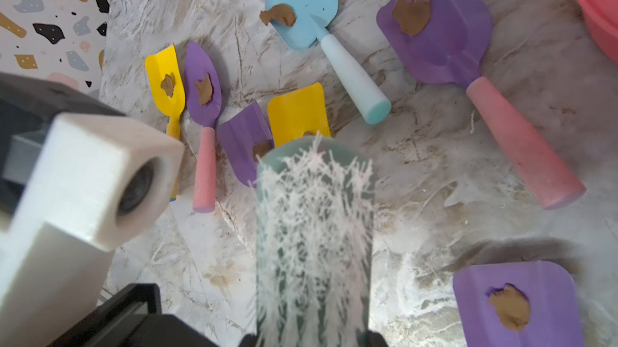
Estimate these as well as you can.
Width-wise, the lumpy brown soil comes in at 2 cm.
